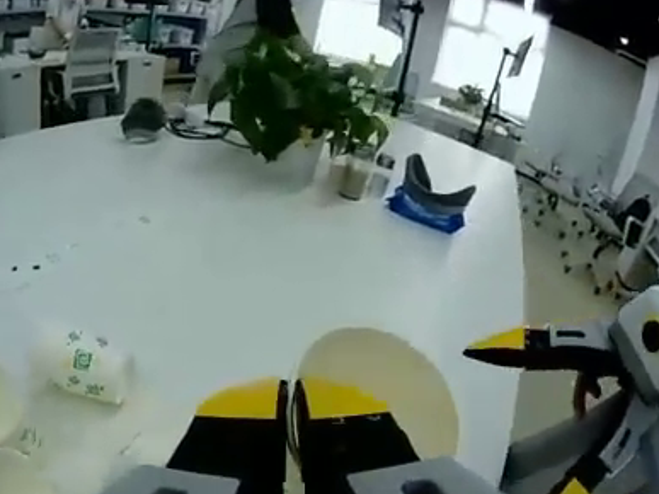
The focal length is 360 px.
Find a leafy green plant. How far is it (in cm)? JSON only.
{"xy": [286, 97], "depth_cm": 64.8}
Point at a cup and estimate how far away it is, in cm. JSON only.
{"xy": [79, 361], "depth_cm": 24.1}
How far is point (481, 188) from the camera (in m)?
1.07
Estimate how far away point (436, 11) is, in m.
4.75
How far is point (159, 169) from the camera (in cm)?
72.9
